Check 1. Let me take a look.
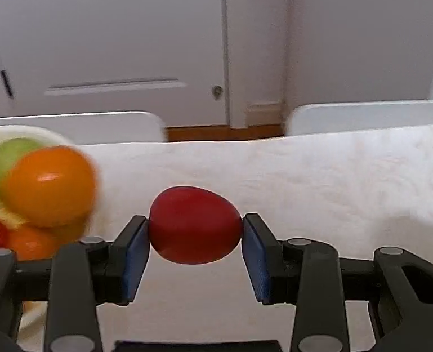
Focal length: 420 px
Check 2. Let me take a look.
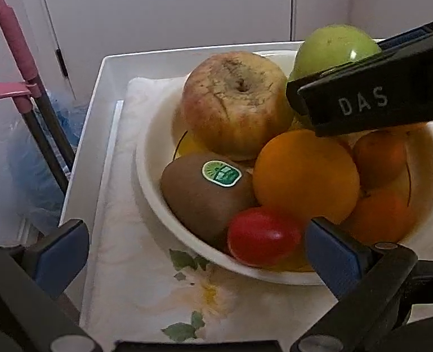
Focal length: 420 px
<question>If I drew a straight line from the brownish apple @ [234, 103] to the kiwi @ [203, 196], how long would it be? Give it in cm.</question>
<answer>~5.8 centimetres</answer>
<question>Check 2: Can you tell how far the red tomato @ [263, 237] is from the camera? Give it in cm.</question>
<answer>~18.8 centimetres</answer>
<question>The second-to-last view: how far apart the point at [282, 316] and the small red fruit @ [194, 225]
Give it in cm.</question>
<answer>~13.5 centimetres</answer>
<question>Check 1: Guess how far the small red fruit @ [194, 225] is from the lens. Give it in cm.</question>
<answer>~14.4 centimetres</answer>
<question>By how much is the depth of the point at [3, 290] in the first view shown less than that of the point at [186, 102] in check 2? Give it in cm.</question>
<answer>17.0 centimetres</answer>
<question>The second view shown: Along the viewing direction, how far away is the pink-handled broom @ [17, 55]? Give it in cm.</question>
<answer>~40.7 centimetres</answer>
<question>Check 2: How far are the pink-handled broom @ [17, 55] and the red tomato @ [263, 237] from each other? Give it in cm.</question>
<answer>~35.9 centimetres</answer>
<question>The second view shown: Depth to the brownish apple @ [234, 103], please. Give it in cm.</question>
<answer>~23.8 centimetres</answer>
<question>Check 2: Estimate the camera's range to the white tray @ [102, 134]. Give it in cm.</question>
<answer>~28.4 centimetres</answer>
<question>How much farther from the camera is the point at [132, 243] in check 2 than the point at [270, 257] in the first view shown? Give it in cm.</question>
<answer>13.0 centimetres</answer>
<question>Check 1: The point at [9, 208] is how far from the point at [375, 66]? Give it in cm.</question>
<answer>~52.1 centimetres</answer>
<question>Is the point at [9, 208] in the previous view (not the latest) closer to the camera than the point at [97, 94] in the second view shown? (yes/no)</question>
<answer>yes</answer>
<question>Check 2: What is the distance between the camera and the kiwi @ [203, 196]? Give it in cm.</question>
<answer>~21.8 centimetres</answer>
